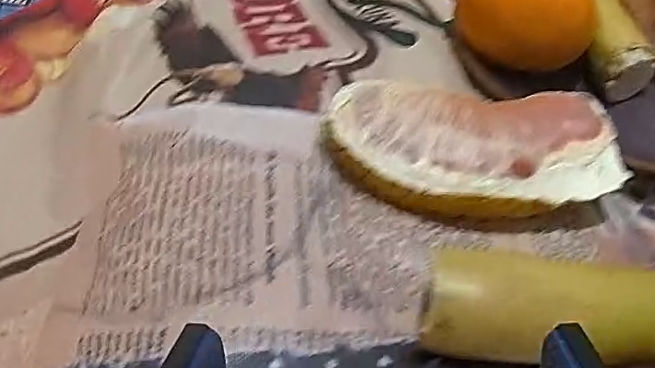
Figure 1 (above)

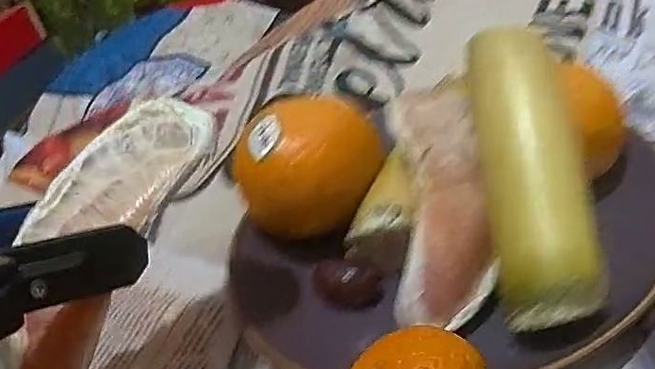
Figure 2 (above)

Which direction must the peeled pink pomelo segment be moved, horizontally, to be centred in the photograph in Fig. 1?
left
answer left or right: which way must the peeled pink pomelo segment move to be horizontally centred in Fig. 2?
left
